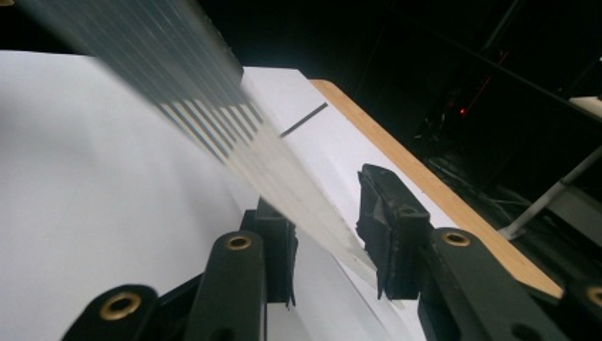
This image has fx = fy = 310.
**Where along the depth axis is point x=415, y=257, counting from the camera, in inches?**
3.1 inches.

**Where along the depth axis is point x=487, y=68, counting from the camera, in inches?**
40.9 inches.

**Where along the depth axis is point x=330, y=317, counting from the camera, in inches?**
10.8 inches.

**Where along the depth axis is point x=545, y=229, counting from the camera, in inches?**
69.1 inches.

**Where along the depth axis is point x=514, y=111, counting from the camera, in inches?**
61.9 inches.

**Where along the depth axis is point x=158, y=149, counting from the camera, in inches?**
14.5 inches.

